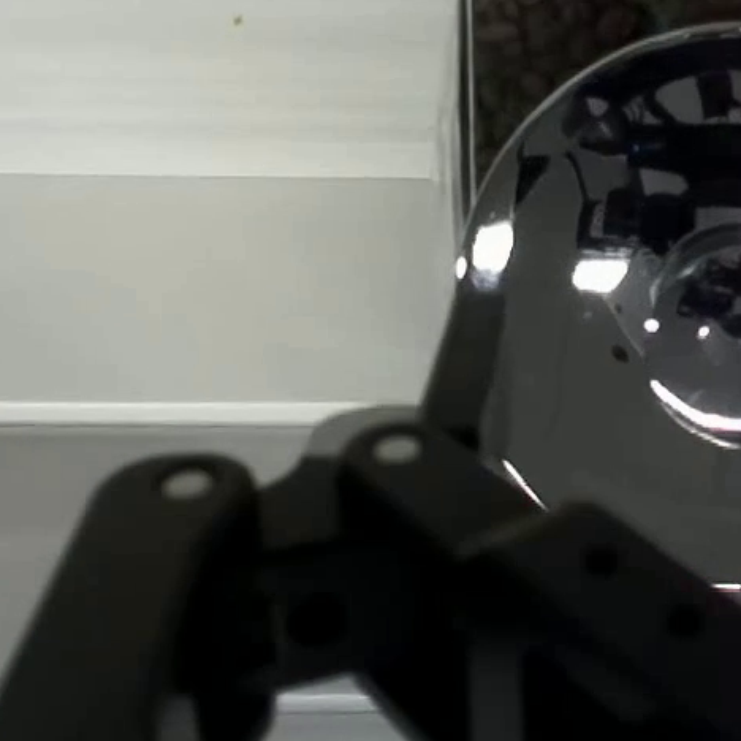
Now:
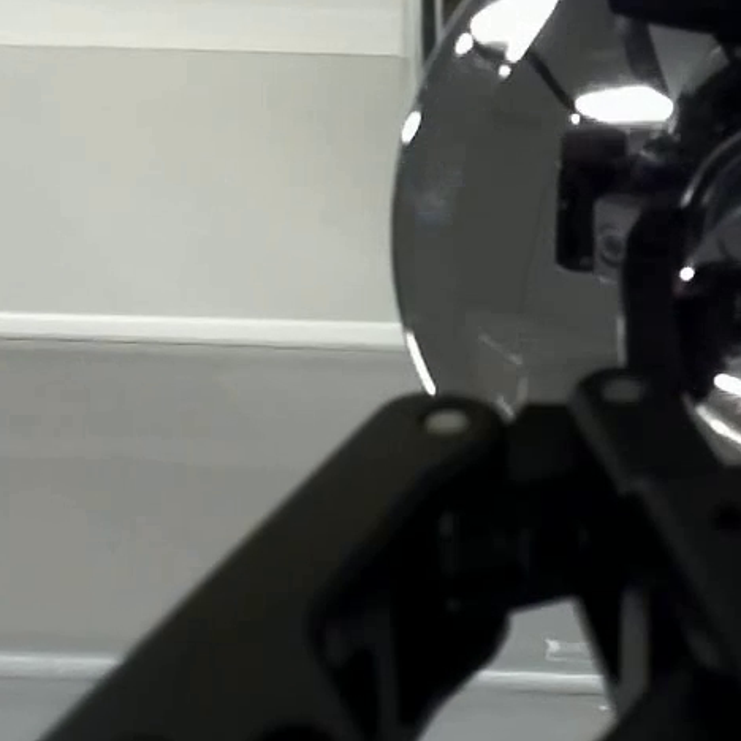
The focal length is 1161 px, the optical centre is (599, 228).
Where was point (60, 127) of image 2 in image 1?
[115, 244]
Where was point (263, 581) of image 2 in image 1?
on the gripper
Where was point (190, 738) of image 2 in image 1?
on the gripper
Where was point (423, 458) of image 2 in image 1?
on the gripper
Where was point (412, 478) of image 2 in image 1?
on the gripper
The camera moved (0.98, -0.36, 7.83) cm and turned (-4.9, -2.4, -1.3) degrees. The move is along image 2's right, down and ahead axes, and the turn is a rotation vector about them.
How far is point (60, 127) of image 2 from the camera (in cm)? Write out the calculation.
Same point in image 1: (115, 244)
Lens distortion: small
With the camera's turn undone = (115, 244) rotated by (4.9, 2.4, 1.3) degrees = (171, 135)
Disparity in x = 171 - 60 = 111 px
Pixels from centre = 171 - 599 = -428 px
Depth = (focal length · move right - pixels from centre · move ahead) / disparity = (1161 · 0.98 - (-428) · 7.83) / 111 = (1137.78 - (-3351.24)) / 111 = 4489.02 / 111 = 40.4 cm
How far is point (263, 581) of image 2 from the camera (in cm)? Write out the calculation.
Same point in image 1: it moves with the camera, so can't triangulate
Estimated depth ≈ 9.4 cm
